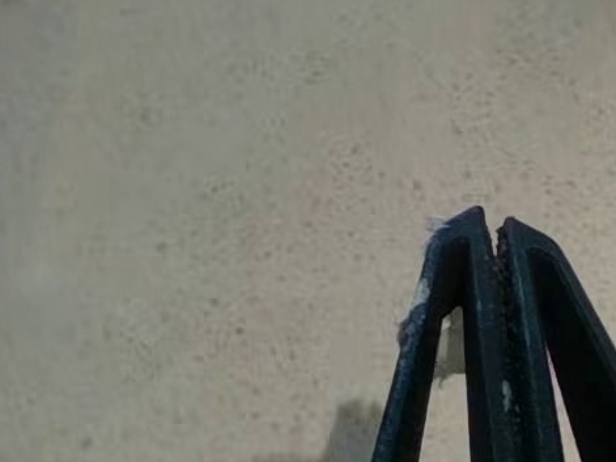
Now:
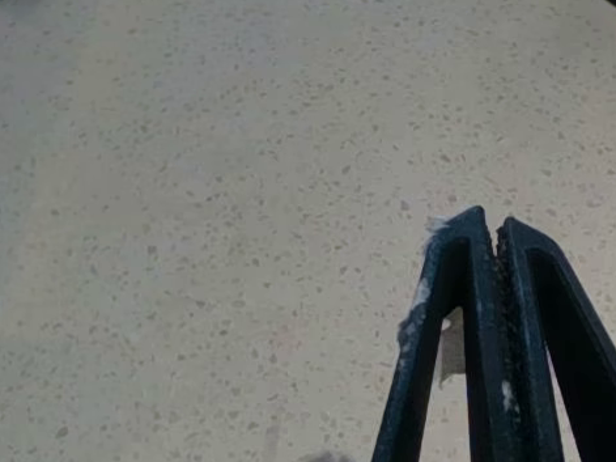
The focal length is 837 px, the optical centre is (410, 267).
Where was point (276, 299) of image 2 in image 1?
[291, 292]
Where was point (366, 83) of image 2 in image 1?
[370, 53]
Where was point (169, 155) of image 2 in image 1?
[171, 145]
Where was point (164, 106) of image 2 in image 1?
[162, 92]
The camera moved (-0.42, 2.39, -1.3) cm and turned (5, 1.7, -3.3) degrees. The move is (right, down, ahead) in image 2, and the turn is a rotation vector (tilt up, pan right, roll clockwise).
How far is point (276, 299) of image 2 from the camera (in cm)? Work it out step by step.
Same point in image 1: (291, 292)
Lens distortion: small
Corrected for the turn = (291, 292) rotated by (-5, -1.7, 3.3) degrees = (261, 358)
Parallax in y = 358 - 299 = 59 px
Pixels from centre = 358 - 267 = 91 px
Depth = (focal length × move down - pixels from centre × move ahead) / parallax = (837 × 2.39 - 91 × (-1.3)) / 59 = (2000.43 - (-118.3)) / 59 = 2118.73 / 59 = 35.9 cm
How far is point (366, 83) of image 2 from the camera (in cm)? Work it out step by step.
Same point in image 1: (370, 53)
Lens distortion: small
Corrected for the turn = (370, 53) rotated by (-5, -1.7, 3.3) degrees = (356, 126)
Parallax in y = 126 - 83 = 43 px
Pixels from centre = 126 - 267 = -141 px
Depth = (focal length × move down - pixels from centre × move ahead) / parallax = (837 × 2.39 - (-141) × (-1.3)) / 43 = (2000.43 - 183.3) / 43 = 1817.13 / 43 = 42.3 cm
